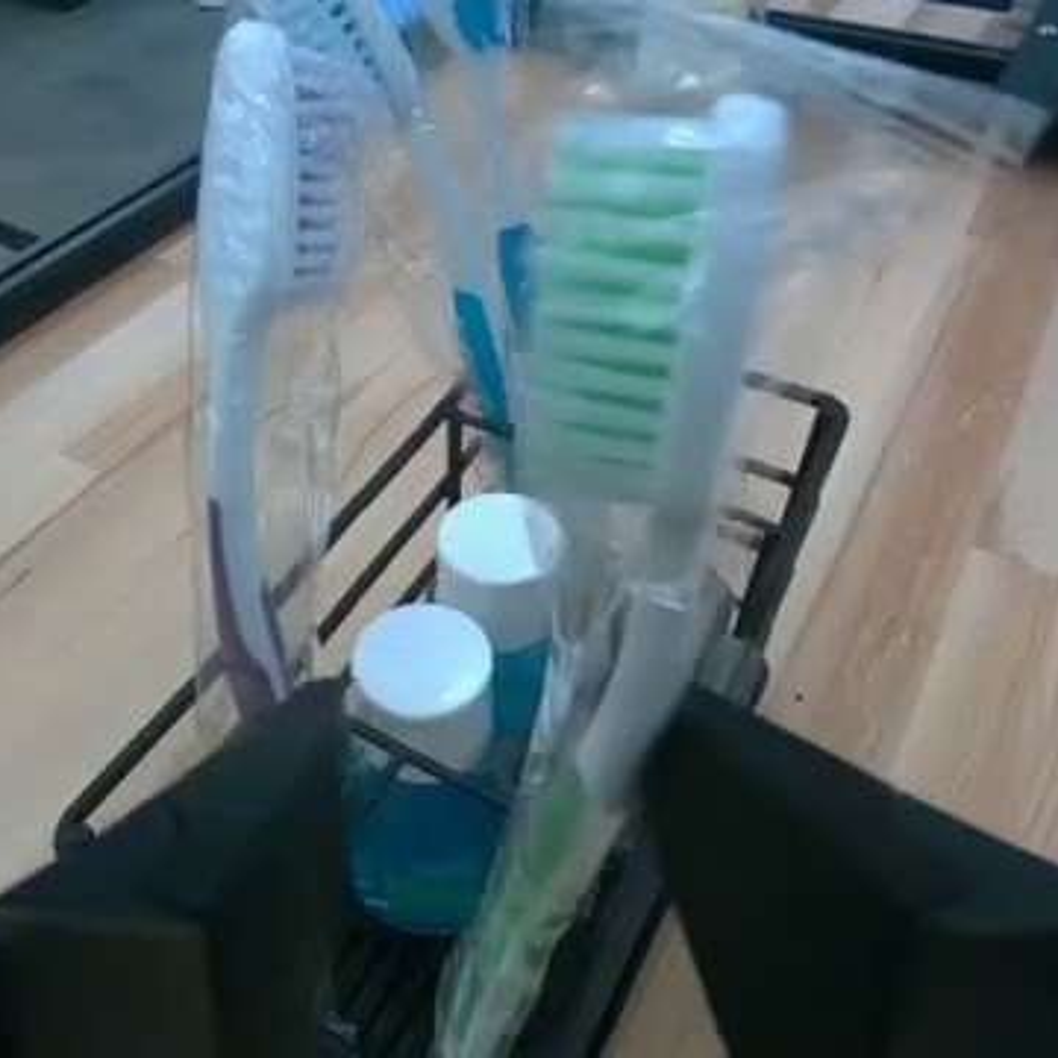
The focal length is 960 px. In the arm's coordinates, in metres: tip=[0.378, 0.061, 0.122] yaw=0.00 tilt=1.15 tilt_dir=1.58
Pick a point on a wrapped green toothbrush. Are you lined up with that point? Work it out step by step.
Wrapped green toothbrush: pixel (627, 442)
Spot straight below the gripper: below the picture
Error right in the picture ≈ 0.010 m
Error up in the picture ≈ 0.001 m
Picture right, in the arm's axes = (cos(yaw), sin(yaw)) = (cos(0.00), sin(0.00)) = (1.000, 0.000)
Picture up, in the arm's axes = (-sin(yaw), cos(yaw)) = (0.000, 1.000)
Move = error right × picture right + error up × picture up = 0.010 × (1.000, 0.000) + 0.001 × (0.000, 1.000) = (0.010, 0.001) m
New position = tip + move = (0.378, 0.061) + (0.010, 0.001) = (0.388, 0.062) m
Length of the move = √(0.010² + 0.001²) = 0.010 m
Lined up (within 0.02 m)? 0.010 < 0.02, so yes
